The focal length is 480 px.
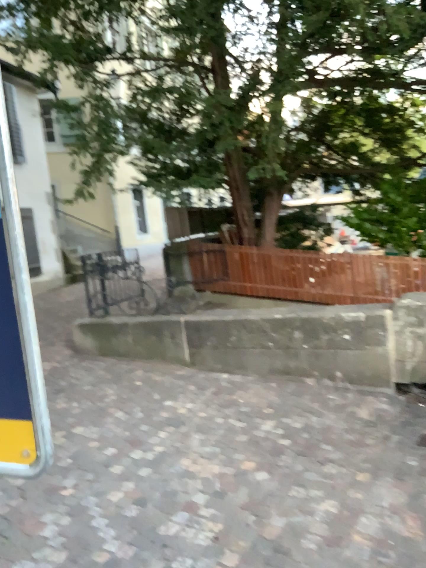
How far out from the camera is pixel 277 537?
235 cm

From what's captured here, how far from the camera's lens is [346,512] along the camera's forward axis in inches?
98.7

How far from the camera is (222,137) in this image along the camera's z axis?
4.67m

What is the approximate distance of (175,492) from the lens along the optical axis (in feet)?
9.35

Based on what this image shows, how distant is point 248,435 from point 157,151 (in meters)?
2.87

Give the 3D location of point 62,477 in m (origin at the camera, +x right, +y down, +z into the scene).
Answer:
(-1.00, 1.33, 3.20)

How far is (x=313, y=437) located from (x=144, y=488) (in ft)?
4.18

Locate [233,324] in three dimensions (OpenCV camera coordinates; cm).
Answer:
(21, 47, 489)

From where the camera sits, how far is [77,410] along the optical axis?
14.1 ft

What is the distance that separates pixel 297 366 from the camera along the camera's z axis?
4.60m

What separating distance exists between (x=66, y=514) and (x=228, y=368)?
250cm

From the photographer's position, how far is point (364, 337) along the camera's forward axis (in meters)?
4.27

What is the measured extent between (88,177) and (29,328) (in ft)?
13.2

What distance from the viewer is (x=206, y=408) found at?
4.17 meters

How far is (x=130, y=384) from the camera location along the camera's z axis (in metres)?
4.92

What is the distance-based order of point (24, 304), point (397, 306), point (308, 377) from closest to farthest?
1. point (24, 304)
2. point (397, 306)
3. point (308, 377)

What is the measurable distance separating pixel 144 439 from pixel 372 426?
5.66 ft

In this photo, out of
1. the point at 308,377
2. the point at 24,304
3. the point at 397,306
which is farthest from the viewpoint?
the point at 308,377

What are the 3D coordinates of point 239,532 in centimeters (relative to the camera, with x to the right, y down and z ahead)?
(14, 129, 242)

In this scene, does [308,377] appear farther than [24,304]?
Yes

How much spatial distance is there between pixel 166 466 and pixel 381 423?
165cm

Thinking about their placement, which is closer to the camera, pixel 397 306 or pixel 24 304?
pixel 24 304
